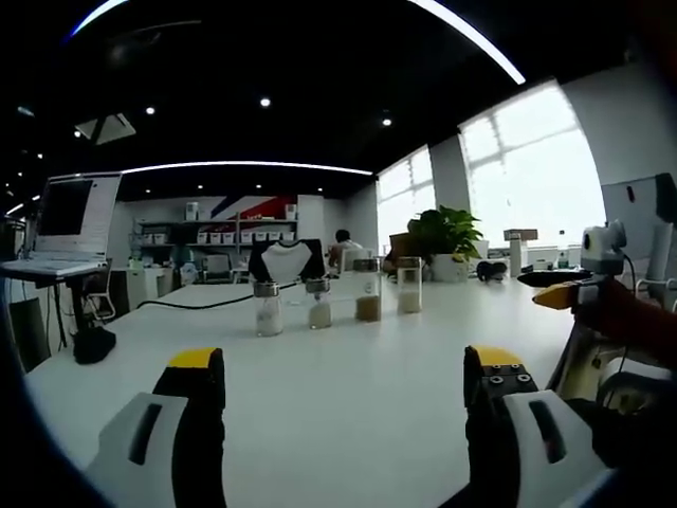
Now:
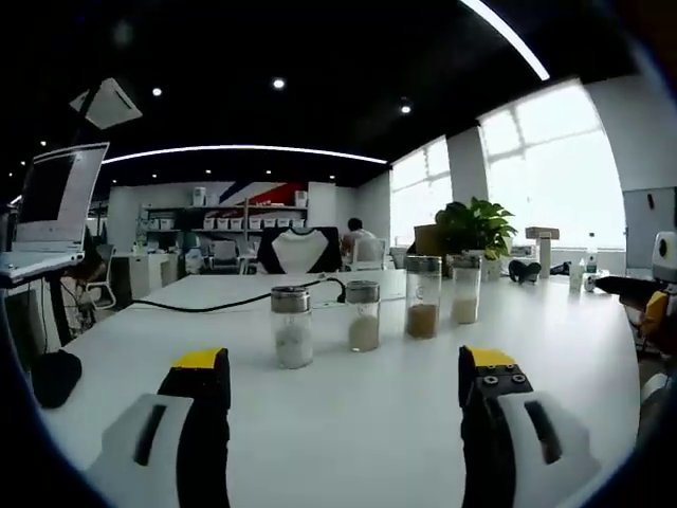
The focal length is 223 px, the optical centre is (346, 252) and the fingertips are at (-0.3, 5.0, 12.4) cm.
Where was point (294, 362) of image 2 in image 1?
[269, 331]
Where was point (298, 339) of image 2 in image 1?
[271, 314]
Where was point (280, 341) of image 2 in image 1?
[259, 317]
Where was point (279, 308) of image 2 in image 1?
[258, 294]
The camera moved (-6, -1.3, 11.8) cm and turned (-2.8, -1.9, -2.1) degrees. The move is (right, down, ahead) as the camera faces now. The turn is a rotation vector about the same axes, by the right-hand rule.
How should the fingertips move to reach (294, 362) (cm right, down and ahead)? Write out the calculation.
Same point in image 1: (269, 331)
Lens distortion: large, but it mostly cancels out here
With the camera's turn undone = (269, 331) rotated by (2.8, 1.9, 2.1) degrees = (276, 316)
Shift in y = 316 − 362 = -46 px
Pixels from centre = 316 − 252 = 64 px
Depth = (focal length × move down − pixels from centre × move ahead) ÷ shift = (223 × (-1.3) − 64 × 11.8) ÷ (-46) = (-289.9 − 755.2) ÷ (-46) = -1045.1 ÷ (-46) = 22.7 cm
Right of the camera ≈ -5.8 cm
Down from the camera ≈ 12.5 cm
From the fingertips = (right, down, depth) − fingertips = (-5.8, 12.5, 22.7) − (-0.3, 5.0, 12.4) = (-5.5, 7.5, 10.3) cm
Would closing now pinch that exact spot? no
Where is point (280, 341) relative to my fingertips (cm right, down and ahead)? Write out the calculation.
Same point in image 1: (259, 317)
Lens distortion: small
With the camera's turn undone = (259, 317) rotated by (2.8, 1.9, 2.1) degrees = (266, 302)
Shift in y = 302 − 341 = -39 px
Pixels from centre = 302 − 252 = 50 px
Depth = (focal length × move down − pixels from centre × move ahead) ÷ shift = (223 × (-1.3) − 50 × 11.8) ÷ (-39) = (-289.9 − 590) ÷ (-39) = -879.9 ÷ (-39) = 22.6 cm
Right of the camera ≈ -7.2 cm
Down from the camera ≈ 9.8 cm
From the fingertips = (right, down, depth) − fingertips = (-7.2, 9.8, 22.6) − (-0.3, 5.0, 12.4) = (-6.9, 4.8, 10.2) cm
Would closing now pinch that exact spot? no
